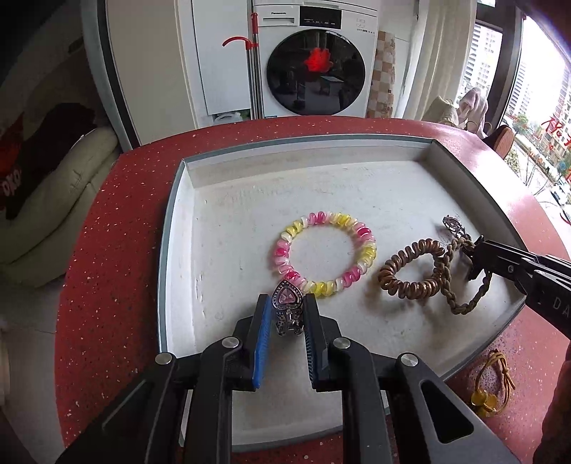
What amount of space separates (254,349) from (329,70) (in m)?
1.164

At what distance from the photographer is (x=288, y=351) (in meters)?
0.115

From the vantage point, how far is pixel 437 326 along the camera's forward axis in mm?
117

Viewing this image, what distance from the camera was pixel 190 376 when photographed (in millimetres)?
62

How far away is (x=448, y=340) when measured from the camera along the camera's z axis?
11.0 centimetres

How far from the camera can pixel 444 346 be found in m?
0.109

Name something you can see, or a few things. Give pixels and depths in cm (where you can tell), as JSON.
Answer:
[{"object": "white tray", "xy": [221, 228], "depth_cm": 16.8}, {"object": "heart-faced silver ornament", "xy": [287, 302], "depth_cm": 12.4}, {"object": "pink-and-yellow bead bracelet", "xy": [326, 251]}]

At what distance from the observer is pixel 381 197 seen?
0.612 feet

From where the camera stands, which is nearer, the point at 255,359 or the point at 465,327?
the point at 255,359

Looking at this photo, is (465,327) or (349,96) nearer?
(465,327)

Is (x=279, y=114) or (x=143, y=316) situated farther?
(x=279, y=114)

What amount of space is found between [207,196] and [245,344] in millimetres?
151

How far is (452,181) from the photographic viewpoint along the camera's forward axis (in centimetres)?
19.9

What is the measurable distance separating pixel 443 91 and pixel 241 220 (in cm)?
116.2

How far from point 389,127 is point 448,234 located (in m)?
0.224

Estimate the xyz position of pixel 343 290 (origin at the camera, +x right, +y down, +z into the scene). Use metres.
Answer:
(0.035, 0.029, 0.135)

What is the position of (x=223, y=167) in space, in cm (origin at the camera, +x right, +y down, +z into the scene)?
(-6.0, -7.0, 18.9)

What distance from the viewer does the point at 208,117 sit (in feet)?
3.108
